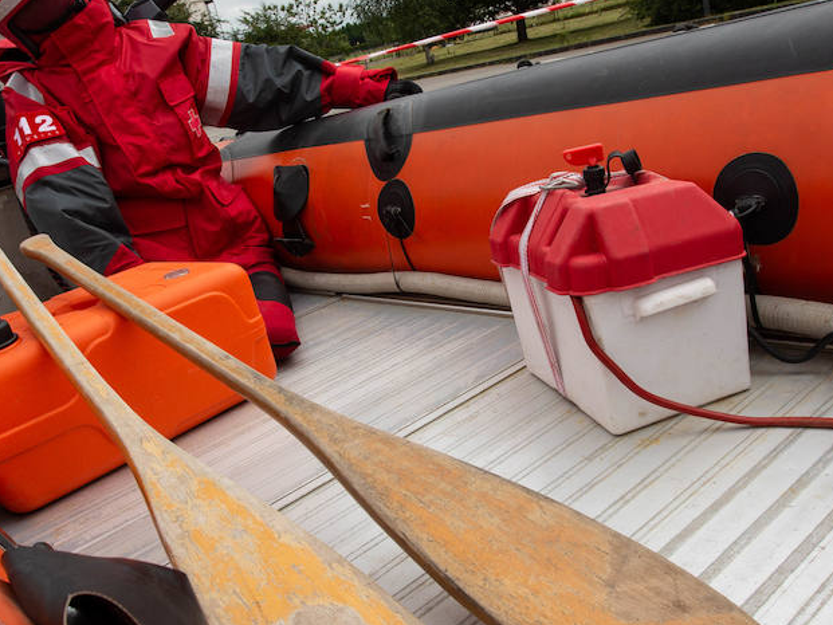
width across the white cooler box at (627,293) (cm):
32
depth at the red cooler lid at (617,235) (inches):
44
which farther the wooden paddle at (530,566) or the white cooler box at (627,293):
white cooler box
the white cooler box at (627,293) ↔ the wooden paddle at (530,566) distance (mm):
374
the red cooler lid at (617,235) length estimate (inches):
12
